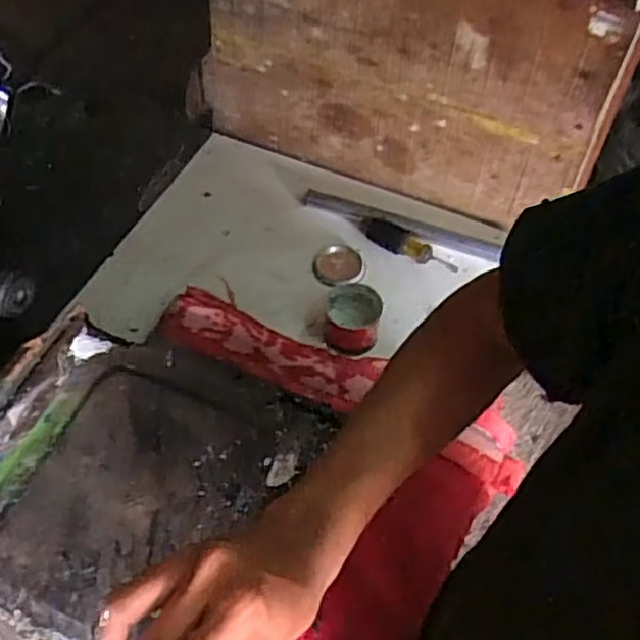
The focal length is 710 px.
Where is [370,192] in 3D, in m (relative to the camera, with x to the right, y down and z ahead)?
(0.074, -0.189, 1.057)

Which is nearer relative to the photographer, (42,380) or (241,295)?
(42,380)

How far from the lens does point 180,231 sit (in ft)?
3.286

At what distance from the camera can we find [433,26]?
0.866m

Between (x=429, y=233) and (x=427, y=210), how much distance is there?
0.159 feet

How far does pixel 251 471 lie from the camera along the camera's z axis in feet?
2.404

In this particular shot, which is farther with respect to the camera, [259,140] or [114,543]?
[259,140]

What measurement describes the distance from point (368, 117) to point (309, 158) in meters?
0.134

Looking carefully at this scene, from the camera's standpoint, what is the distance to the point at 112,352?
0.797m

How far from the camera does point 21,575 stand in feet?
2.163

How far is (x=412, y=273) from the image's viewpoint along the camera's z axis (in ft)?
3.209

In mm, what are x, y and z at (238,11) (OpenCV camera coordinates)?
(-110, -414, 958)

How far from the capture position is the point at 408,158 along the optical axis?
3.278 feet

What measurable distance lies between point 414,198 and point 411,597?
57.0 centimetres

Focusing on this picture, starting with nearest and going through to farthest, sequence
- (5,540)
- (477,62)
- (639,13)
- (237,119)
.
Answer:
(5,540), (639,13), (477,62), (237,119)

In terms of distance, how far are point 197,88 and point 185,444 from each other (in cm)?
56.1

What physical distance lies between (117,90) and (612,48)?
0.625m

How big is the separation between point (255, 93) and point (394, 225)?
0.280 m

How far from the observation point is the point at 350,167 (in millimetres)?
1073

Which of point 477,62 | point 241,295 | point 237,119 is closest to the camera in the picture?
point 477,62

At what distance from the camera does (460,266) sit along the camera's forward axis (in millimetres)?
974

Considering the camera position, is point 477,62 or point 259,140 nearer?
point 477,62

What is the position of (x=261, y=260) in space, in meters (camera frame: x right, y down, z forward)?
(-0.081, -0.082, 0.980)
